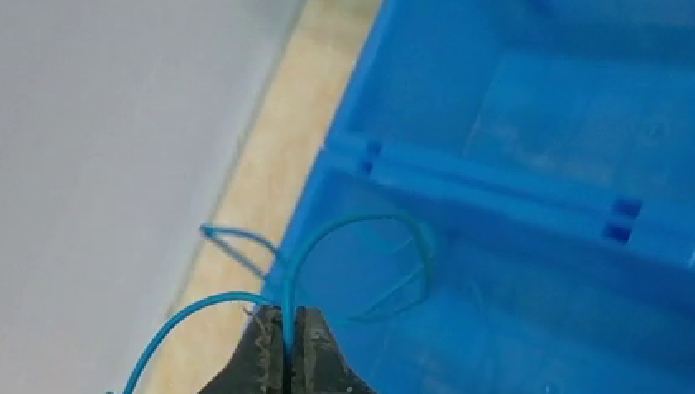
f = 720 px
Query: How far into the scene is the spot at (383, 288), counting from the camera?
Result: About 45 centimeters from the camera.
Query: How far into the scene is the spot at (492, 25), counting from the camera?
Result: About 46 centimeters from the camera.
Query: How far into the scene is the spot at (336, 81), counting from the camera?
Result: About 58 centimeters from the camera.
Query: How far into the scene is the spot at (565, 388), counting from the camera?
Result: About 39 centimeters from the camera.
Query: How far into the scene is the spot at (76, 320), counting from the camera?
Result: About 58 centimeters from the camera.
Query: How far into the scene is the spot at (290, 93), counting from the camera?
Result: About 61 centimeters from the camera.
